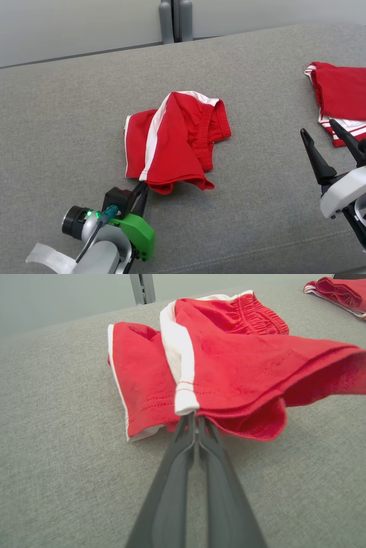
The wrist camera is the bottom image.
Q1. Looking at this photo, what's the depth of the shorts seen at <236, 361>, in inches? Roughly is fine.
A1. Depth: 4 inches.

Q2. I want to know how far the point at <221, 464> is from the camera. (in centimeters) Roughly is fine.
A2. 7 centimeters.

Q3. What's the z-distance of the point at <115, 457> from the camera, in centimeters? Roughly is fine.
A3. 15 centimeters or so.

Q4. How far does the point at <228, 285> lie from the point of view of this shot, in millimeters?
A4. Maybe 765 millimeters.

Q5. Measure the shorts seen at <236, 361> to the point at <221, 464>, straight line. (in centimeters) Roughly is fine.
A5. The distance is about 7 centimeters.

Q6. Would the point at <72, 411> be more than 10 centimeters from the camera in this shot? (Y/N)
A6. Y

